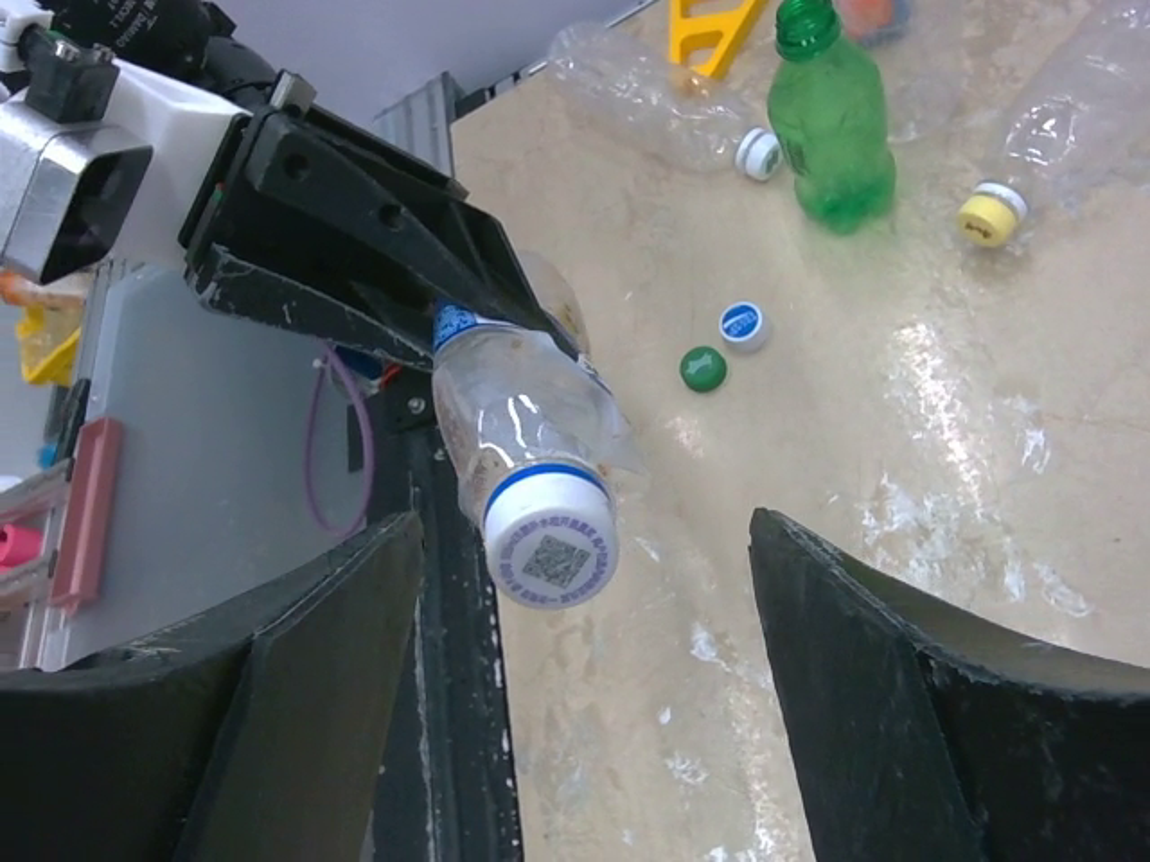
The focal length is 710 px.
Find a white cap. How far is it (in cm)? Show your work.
Position in the image: (548, 525)
Edges: (550, 464), (550, 607)
Size in the image = 607 - 464 = 143 px
Real size: about 3.2 cm
Distance = focal length * real size / size in the image = 710 * 3.2 / 143 = 15.9 cm
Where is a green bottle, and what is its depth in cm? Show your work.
Position in the image: (829, 99)
Edges: (771, 123), (885, 106)
Size in the image = sqrt((885 - 771)^2 + (123 - 106)^2) = 115 px
Real size: about 6.0 cm
Distance = focal length * real size / size in the image = 710 * 6.0 / 115 = 37.0 cm
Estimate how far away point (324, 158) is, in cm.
21.6
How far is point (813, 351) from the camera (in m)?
0.448
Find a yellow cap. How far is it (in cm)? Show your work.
Position in the image: (989, 223)
Edges: (968, 201), (1007, 240)
Size in the image = sqrt((1007 - 968)^2 + (240 - 201)^2) = 55 px
Real size: about 3.0 cm
Distance = focal length * real size / size in the image = 710 * 3.0 / 55 = 38.7 cm
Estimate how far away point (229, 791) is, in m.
0.072
